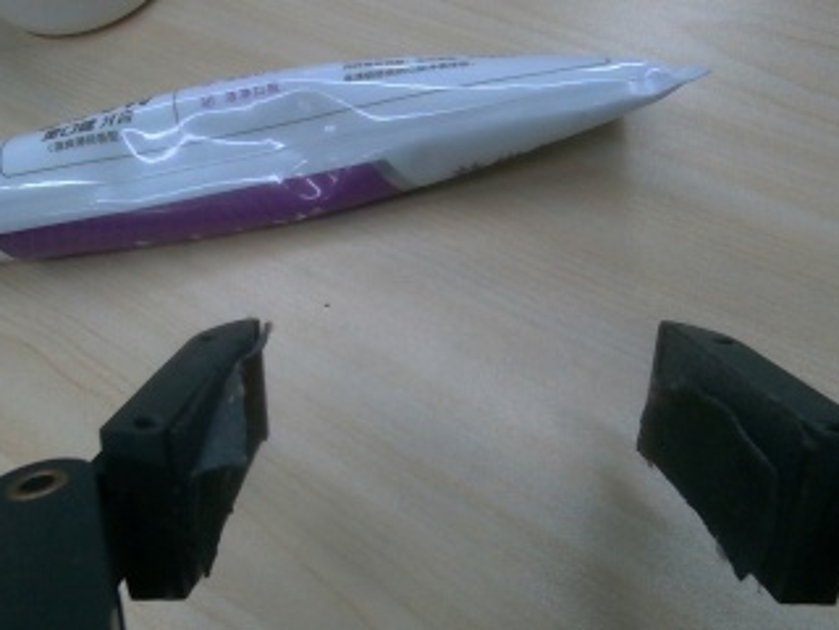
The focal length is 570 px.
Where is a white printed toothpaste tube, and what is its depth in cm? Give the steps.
Position in the image: (263, 150)
Edges: (280, 71), (306, 215)
Size in the image = sqrt((306 - 280)^2 + (215 - 71)^2) = 146 px
Physical size: about 3.6 cm
Distance = focal length * physical size / size in the image = 570 * 3.6 / 146 = 14.1 cm
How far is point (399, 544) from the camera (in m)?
0.117
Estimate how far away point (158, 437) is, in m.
0.063
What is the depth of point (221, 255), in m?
0.156
